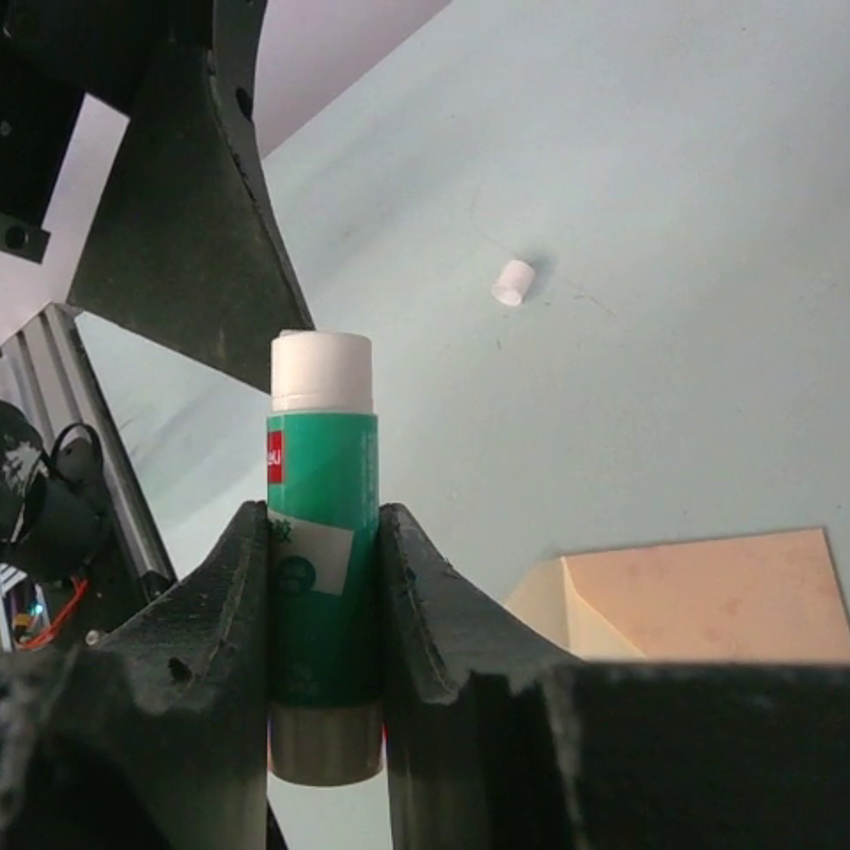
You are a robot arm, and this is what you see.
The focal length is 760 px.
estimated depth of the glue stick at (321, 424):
0.123 m
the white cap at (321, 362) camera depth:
0.125 m
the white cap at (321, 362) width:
0.016 m
